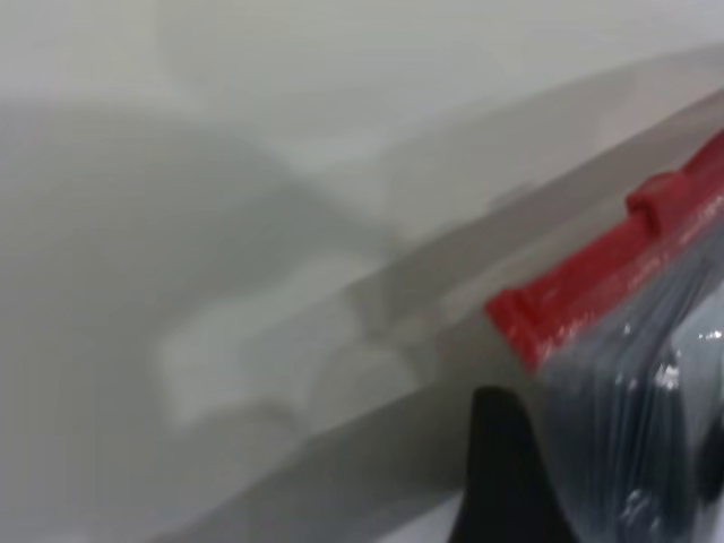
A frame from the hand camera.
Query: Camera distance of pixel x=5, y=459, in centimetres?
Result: 9.3 centimetres.
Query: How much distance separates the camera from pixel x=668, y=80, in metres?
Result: 0.139 metres.
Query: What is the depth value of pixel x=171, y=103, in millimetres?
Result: 99 millimetres.
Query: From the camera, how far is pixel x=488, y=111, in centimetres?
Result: 12.0 centimetres.
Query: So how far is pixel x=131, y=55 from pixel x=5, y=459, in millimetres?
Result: 57 millimetres.
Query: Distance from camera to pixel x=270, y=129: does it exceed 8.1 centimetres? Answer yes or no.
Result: Yes.
